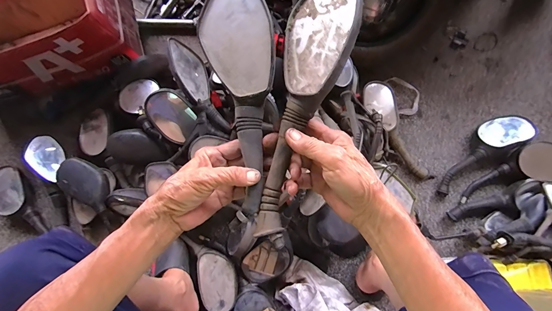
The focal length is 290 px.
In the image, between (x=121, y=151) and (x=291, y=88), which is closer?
(x=291, y=88)

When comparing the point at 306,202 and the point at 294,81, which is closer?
the point at 294,81

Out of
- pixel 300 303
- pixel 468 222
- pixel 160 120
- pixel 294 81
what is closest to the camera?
pixel 294 81

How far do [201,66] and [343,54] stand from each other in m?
0.464

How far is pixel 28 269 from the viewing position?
0.319 metres

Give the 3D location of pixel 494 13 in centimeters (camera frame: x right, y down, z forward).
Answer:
(66.0, -42.9, 88.0)

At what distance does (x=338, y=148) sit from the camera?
28.5 cm

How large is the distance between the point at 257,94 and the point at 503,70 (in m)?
0.858

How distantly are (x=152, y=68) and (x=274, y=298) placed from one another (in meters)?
0.658

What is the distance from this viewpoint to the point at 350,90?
68.5 cm

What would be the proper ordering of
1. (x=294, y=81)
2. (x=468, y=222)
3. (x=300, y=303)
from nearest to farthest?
(x=294, y=81) → (x=300, y=303) → (x=468, y=222)

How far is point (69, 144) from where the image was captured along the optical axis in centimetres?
78.3

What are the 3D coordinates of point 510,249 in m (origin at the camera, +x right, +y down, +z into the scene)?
(0.489, 0.195, 0.607)

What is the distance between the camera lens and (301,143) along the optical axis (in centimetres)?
30.1

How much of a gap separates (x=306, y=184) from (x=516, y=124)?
2.411 feet

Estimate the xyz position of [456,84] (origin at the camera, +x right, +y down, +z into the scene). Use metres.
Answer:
(0.510, -0.201, 0.823)

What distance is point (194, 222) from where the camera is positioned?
0.328m

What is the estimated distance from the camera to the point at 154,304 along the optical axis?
522mm

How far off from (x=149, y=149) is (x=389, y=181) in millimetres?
596

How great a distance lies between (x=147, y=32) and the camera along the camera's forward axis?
86.4 cm

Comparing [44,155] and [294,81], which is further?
[44,155]

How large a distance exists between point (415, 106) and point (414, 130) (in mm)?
67

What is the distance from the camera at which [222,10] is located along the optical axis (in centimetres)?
32.7
